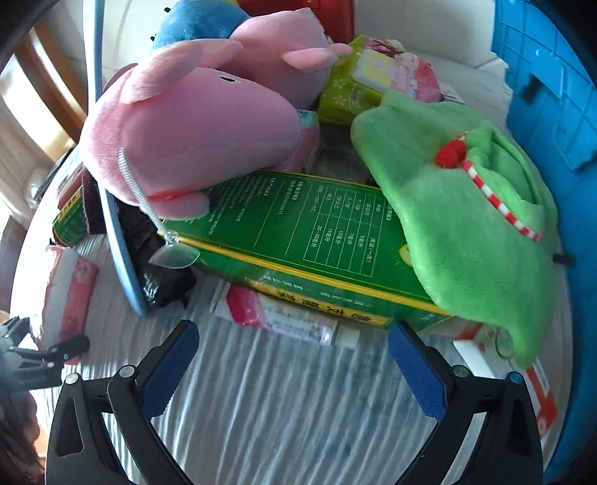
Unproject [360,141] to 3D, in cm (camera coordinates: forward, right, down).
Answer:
(10.1, 3.3, -5.6)

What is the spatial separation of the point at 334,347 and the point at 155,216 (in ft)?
0.357

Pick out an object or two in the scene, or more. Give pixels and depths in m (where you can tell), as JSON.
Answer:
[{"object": "small pink-and-white carton", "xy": [283, 317], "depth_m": 0.128}, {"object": "blue slotted plastic crate", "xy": [552, 104]}, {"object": "long green cardboard medicine box", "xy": [298, 238], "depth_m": 0.095}, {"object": "pink plush pig toy", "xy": [194, 127], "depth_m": 0.069}]

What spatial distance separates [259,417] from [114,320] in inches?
5.50

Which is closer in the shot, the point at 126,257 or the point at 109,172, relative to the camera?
the point at 109,172

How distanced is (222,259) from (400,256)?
3.17 inches

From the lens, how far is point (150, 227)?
0.131 m

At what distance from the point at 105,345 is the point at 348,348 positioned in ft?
0.631

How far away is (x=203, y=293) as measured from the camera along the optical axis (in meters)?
0.141

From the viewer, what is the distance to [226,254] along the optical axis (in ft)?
0.327

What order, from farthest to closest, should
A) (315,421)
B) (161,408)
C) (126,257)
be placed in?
(126,257) → (315,421) → (161,408)

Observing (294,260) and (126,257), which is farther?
(126,257)

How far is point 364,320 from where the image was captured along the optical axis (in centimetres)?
11.7

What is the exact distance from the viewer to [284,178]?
11.0cm

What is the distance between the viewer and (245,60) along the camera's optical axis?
10.5cm

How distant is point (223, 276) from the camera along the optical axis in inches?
5.28

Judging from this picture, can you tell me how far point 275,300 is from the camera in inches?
5.18

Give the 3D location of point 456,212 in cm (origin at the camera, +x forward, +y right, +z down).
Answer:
(7.6, 6.7, -1.7)
